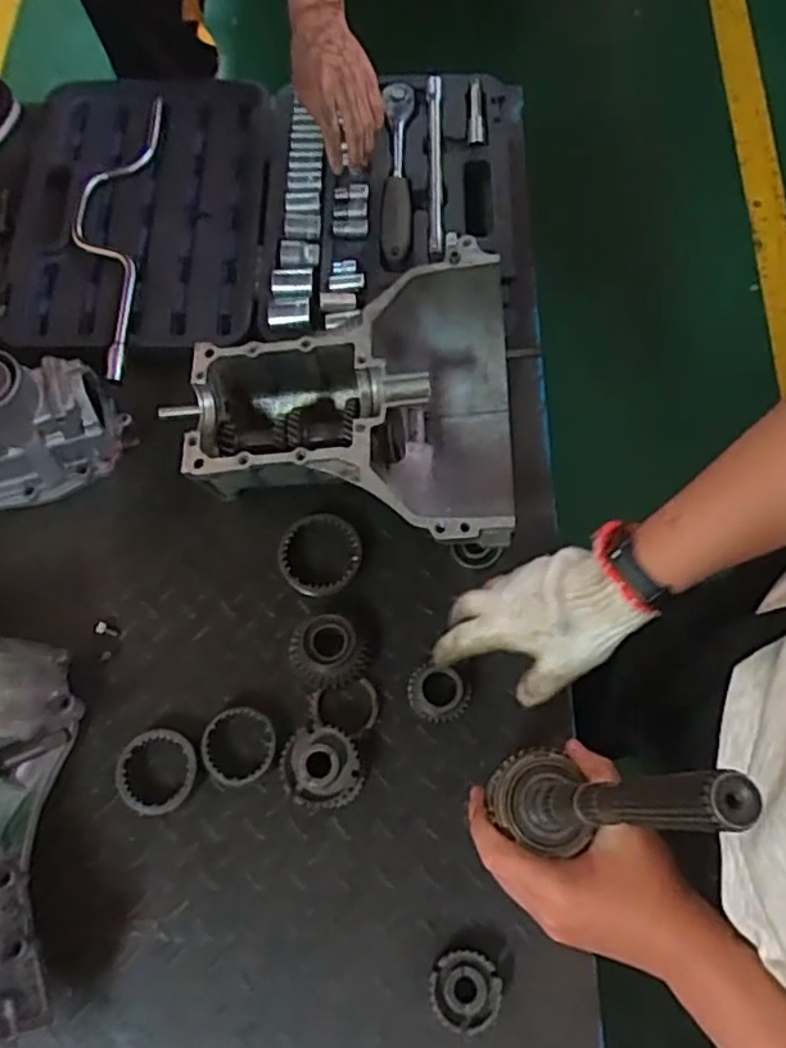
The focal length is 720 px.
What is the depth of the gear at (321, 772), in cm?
64.9
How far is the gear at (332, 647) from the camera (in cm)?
67.2
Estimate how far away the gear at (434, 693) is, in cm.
66.5
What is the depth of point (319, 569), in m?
0.708
